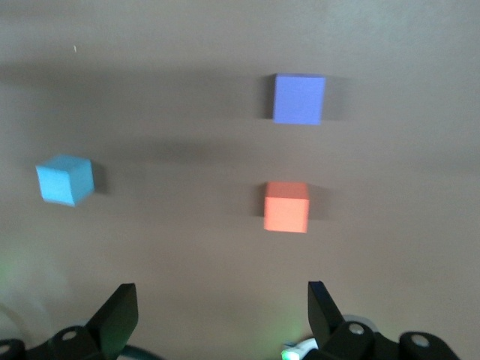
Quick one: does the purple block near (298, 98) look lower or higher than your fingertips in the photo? Higher.
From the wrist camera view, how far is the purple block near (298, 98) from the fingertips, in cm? ~27.6 centimetres.
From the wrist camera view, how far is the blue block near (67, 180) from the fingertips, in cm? ~42.0 centimetres.
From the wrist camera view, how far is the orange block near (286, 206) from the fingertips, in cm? ~29.0 centimetres.
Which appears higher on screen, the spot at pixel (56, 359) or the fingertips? The fingertips.
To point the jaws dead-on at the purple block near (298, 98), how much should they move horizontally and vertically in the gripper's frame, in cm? 8.5 centimetres right / 14.0 centimetres up.
